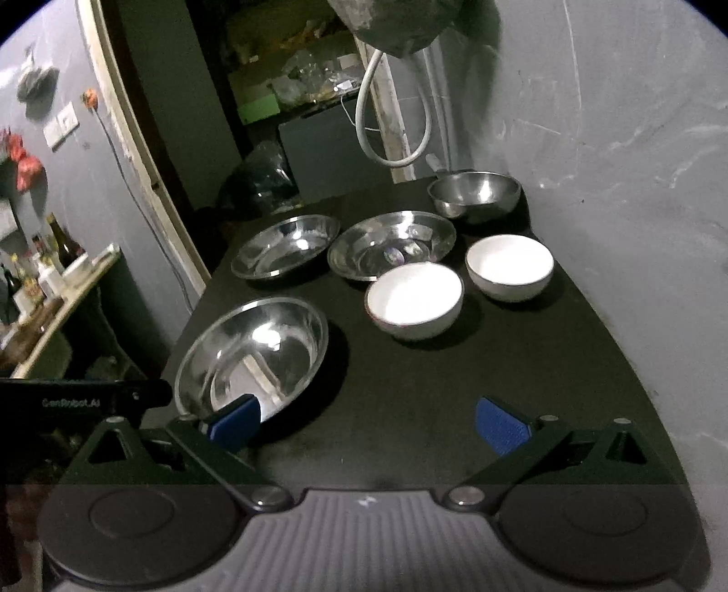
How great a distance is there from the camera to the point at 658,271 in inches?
6.70

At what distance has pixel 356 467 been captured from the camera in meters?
0.223

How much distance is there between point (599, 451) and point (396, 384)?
0.700 feet

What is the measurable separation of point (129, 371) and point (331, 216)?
3.566 feet

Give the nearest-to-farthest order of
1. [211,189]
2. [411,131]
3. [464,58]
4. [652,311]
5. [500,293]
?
1. [652,311]
2. [500,293]
3. [464,58]
4. [411,131]
5. [211,189]

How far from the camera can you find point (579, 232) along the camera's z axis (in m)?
0.277

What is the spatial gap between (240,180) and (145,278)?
964mm

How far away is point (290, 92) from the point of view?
1617 millimetres

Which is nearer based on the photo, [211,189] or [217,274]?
[217,274]

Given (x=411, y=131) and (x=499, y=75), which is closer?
(x=499, y=75)

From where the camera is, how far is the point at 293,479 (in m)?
0.225

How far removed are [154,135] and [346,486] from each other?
1.128m

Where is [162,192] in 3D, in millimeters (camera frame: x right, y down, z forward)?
(-647, -386, 856)

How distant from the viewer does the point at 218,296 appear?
45.6 centimetres

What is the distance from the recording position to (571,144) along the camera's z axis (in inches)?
9.39

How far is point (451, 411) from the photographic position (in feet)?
0.784

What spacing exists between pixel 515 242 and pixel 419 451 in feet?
0.746

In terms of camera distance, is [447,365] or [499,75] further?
[499,75]

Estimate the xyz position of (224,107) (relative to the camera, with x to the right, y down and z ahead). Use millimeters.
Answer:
(-896, -1289, 1651)

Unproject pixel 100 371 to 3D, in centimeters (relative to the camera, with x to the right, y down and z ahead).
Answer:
(-101.0, 20.8, 95.2)

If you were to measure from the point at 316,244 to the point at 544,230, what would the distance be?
0.311 metres

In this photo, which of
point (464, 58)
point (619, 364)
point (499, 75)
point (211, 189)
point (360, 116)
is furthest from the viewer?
point (211, 189)

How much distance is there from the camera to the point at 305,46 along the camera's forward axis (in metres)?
1.490
